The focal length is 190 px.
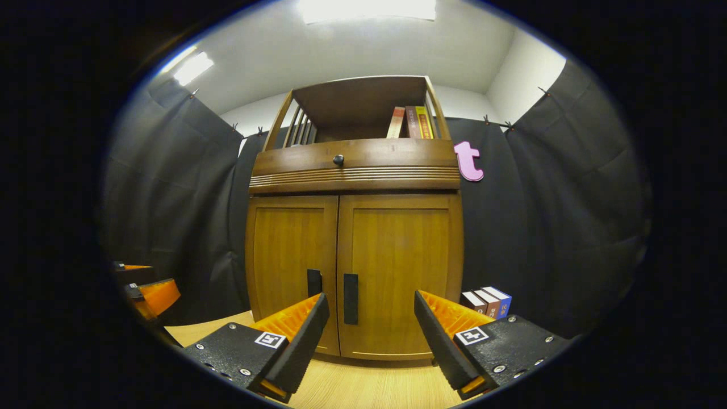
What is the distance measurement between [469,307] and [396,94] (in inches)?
37.75

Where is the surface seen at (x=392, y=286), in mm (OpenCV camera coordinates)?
(59, 192, 364)

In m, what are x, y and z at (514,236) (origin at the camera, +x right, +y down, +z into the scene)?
(0.845, 0.173, 0.762)

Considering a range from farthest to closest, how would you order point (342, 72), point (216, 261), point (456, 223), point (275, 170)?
point (342, 72) > point (216, 261) > point (275, 170) > point (456, 223)

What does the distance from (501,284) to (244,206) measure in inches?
65.90

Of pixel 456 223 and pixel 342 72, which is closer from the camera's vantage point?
pixel 456 223

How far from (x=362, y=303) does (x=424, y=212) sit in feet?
0.91

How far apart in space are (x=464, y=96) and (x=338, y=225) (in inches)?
93.00

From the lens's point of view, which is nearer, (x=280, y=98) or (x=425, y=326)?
(x=425, y=326)

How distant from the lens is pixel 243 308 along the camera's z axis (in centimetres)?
85.0

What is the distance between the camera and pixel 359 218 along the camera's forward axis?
410mm

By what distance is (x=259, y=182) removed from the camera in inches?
18.00

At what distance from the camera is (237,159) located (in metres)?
1.12

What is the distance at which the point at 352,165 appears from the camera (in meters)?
0.43

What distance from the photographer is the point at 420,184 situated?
39.4cm

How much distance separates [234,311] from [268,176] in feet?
3.67

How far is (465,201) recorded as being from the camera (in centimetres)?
86.9

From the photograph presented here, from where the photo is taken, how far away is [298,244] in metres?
0.42

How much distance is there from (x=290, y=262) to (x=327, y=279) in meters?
0.11

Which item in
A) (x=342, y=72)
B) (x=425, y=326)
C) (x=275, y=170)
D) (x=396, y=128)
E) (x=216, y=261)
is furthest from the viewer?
(x=342, y=72)

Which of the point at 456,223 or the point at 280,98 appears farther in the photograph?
the point at 280,98

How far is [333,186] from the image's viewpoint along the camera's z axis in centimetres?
42.6

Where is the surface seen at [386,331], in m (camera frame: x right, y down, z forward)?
(0.051, 0.334, 0.341)
